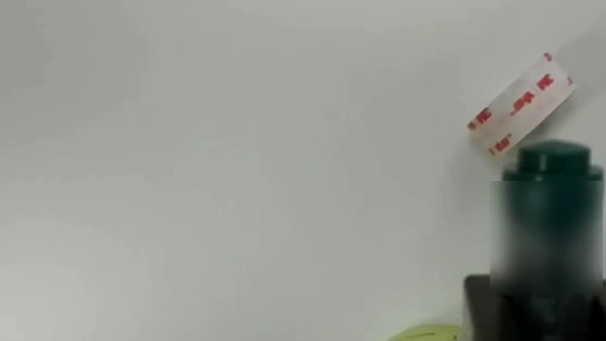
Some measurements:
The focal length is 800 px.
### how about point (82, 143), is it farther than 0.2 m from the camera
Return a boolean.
true

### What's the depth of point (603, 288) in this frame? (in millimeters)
153 mm, roughly.

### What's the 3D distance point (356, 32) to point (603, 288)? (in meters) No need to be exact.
Roughly 0.22 m.

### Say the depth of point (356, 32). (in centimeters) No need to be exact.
About 35 cm from the camera.

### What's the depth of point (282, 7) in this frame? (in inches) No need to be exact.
About 14 in.

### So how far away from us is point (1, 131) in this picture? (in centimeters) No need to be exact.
Close to 39 cm.

